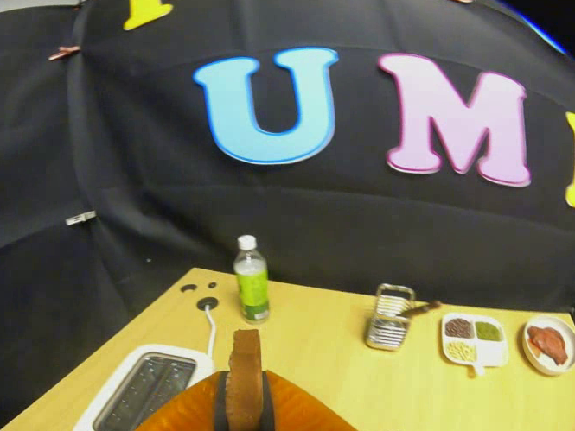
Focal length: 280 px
What is the distance between the camera and the white divided tray at (473,339)?
(A) 0.20 m
(B) 0.44 m
Answer: (B)
What is the distance between the camera and the wooden table at (343,370)?
(A) 0.20 m
(B) 0.04 m
(C) 0.09 m
(D) 0.42 m
Answer: (D)
What is the distance between the camera and the white toaster at (136,392)?
(A) 0.02 m
(B) 0.05 m
(C) 0.10 m
(D) 0.22 m
Answer: (D)
